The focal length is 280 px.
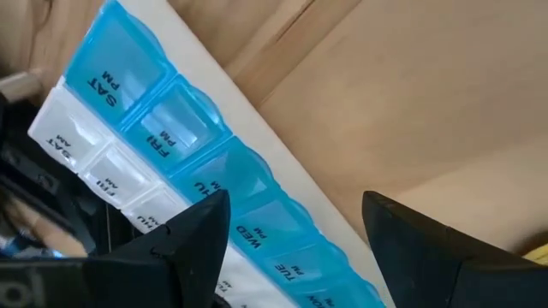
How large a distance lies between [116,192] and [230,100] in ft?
0.24

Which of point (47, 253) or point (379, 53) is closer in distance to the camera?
point (379, 53)

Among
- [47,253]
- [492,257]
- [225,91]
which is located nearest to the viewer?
[492,257]

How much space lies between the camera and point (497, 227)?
0.13 m

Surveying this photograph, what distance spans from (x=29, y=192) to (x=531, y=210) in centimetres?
28.0

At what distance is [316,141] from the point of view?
0.13 m

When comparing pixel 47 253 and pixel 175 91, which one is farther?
pixel 47 253

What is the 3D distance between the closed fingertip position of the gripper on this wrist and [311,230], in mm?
16

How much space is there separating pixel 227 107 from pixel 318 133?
4.4cm

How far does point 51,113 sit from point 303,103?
0.10m

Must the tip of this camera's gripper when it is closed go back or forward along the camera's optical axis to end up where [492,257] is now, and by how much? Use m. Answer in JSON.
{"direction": "back", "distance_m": 0.051}

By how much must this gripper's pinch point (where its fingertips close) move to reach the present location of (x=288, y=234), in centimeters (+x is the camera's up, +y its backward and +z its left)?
(-1.5, -1.2, 0.4)

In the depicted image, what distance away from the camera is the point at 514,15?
0.09 metres

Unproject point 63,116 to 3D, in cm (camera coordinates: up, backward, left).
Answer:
(1.6, -11.0, 8.5)

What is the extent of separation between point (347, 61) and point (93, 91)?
95 millimetres

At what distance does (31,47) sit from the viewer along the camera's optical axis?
0.453ft

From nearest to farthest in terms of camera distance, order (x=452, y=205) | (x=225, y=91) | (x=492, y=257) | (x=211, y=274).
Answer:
(x=492, y=257), (x=211, y=274), (x=225, y=91), (x=452, y=205)

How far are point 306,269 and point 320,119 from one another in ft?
0.23

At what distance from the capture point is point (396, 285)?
0.273 ft

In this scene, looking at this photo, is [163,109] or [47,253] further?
[47,253]

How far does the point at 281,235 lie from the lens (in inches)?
4.82

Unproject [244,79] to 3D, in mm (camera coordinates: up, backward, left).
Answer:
(33, -120, 14)

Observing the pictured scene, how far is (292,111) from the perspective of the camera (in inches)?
4.83

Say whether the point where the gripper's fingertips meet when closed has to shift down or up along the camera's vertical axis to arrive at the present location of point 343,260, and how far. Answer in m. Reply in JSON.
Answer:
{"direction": "down", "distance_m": 0.028}

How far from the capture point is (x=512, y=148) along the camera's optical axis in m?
0.11

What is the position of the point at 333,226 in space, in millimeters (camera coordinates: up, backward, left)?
(-33, -132, -27)

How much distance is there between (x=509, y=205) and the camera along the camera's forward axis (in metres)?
0.12
